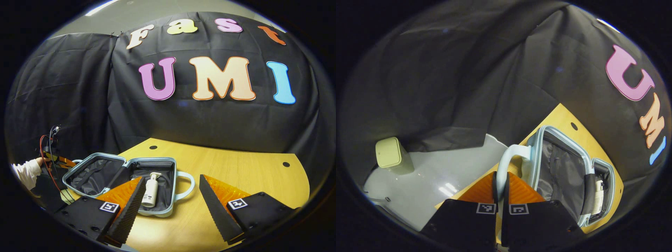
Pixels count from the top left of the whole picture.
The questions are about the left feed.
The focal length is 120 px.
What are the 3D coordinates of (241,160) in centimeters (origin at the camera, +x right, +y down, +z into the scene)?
(41.7, 22.1, 51.6)

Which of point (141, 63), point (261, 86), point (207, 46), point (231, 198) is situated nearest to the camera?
point (231, 198)

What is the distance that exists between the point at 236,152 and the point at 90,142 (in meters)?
1.159

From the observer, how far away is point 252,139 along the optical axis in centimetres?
54.5

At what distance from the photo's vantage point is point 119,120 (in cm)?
99.5

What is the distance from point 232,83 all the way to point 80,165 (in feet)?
3.104

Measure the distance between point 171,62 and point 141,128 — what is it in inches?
25.26

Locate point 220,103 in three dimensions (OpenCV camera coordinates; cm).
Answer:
(30.0, -15.2, 58.7)

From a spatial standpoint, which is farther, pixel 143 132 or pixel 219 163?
pixel 143 132

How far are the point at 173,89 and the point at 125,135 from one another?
26.60 inches

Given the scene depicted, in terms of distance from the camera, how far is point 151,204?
0.883ft

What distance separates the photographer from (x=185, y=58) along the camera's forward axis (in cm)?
61.1

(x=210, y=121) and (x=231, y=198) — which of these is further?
(x=210, y=121)

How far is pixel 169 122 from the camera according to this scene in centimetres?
78.9

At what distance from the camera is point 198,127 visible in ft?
2.300

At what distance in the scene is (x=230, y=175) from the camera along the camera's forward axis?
42.1cm

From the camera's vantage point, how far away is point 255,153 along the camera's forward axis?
1.774ft
